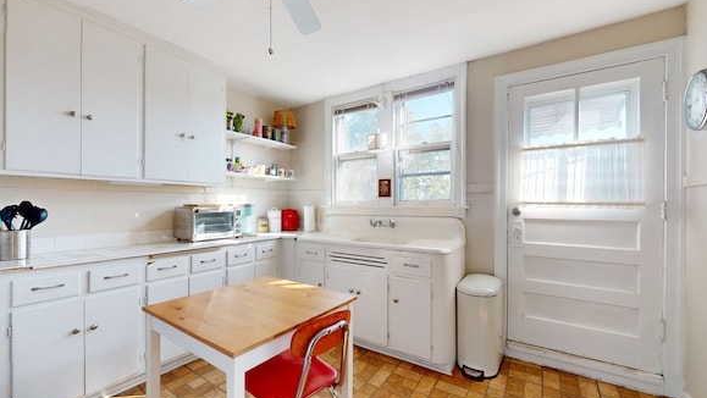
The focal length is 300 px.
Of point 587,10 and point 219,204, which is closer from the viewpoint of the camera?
point 587,10

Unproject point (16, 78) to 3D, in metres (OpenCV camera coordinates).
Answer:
(-1.97, -0.70, 1.72)

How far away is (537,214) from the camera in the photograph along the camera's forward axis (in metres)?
2.40

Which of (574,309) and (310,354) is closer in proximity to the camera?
(310,354)

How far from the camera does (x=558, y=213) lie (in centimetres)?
232

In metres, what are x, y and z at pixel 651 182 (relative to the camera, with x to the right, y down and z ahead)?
(2.04, -0.11, 2.05)

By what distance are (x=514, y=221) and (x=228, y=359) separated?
7.70 feet

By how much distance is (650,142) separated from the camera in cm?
206

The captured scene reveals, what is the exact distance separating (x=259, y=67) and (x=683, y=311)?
147 inches

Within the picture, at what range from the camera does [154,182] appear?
2362 mm

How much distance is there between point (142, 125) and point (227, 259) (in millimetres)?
1268

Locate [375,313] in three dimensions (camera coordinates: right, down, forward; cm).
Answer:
(19, 98, 250)

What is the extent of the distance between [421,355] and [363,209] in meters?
1.54

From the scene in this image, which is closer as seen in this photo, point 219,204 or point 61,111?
point 61,111

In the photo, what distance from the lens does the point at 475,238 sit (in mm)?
2653

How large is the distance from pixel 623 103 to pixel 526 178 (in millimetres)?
794

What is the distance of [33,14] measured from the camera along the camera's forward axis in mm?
1777

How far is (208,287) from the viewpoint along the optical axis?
2470 mm

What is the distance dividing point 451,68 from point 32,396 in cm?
374

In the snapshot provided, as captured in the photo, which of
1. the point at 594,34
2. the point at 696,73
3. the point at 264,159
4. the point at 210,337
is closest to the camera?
the point at 210,337

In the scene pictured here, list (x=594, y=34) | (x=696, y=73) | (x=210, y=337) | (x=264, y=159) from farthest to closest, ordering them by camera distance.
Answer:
(x=264, y=159) > (x=594, y=34) > (x=696, y=73) > (x=210, y=337)

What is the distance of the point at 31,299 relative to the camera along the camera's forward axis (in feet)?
5.36

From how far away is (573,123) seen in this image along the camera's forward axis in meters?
2.30
